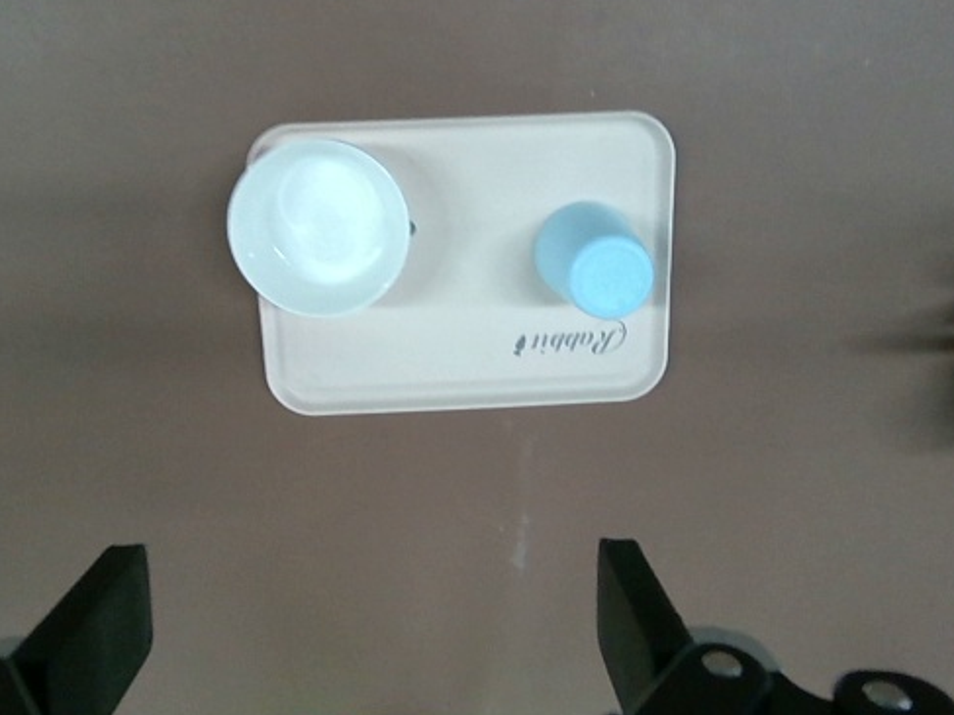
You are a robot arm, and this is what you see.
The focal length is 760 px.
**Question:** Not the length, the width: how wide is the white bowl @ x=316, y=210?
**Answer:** 12.0 cm

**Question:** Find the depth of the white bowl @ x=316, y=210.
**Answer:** 53.4 cm

